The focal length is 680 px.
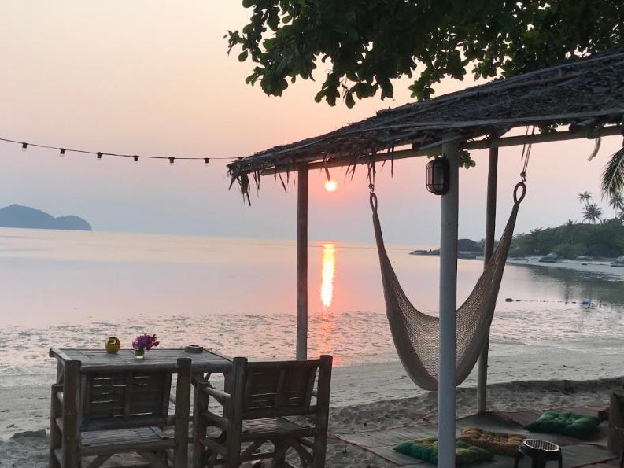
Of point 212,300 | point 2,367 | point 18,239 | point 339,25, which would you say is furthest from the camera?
point 18,239

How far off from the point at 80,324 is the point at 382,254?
11777 millimetres

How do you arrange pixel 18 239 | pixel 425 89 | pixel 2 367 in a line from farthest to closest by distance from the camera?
pixel 18 239 → pixel 2 367 → pixel 425 89

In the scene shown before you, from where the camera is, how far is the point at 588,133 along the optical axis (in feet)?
8.96

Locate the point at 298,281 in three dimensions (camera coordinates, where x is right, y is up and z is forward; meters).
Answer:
(-0.09, -0.33, 4.71)

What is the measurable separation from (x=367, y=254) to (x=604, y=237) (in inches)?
1077

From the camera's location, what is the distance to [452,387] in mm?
3242

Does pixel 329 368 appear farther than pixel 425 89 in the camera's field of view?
No

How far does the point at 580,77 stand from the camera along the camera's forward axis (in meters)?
3.37

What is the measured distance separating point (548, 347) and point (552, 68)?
9.75m

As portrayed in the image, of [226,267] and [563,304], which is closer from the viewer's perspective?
[563,304]

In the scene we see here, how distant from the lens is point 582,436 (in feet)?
14.7

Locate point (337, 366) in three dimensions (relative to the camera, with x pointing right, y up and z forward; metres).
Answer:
(0.39, -1.98, 10.07)

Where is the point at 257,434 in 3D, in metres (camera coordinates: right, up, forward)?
(-0.25, -0.94, 3.17)

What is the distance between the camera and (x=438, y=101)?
4.39 m

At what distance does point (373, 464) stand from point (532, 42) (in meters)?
4.06

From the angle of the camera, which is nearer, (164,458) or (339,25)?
(164,458)

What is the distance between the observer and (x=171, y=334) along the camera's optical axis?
1331cm

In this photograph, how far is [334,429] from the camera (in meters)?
4.79

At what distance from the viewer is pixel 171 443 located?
2.99 m

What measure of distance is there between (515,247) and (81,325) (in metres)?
54.9

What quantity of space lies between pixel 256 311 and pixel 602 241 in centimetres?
4514

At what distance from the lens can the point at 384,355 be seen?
37.0ft
